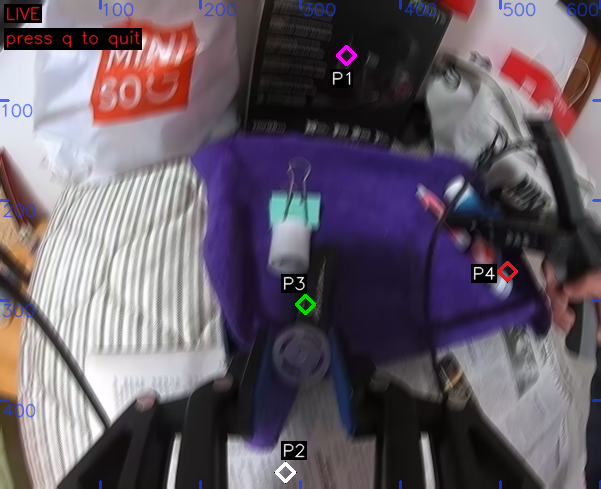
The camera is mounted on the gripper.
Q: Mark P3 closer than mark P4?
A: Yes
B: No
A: A
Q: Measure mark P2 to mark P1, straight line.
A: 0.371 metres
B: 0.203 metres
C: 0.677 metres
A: A
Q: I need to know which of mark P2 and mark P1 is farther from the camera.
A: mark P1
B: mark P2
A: A
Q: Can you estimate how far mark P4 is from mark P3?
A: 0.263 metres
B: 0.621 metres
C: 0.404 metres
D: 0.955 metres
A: A
